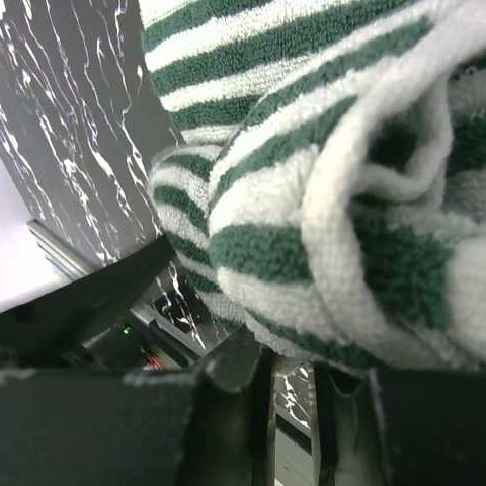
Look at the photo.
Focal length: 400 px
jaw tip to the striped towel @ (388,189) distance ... 8.1 centimetres.
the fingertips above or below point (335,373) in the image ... Above.
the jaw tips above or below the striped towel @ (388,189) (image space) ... Below.
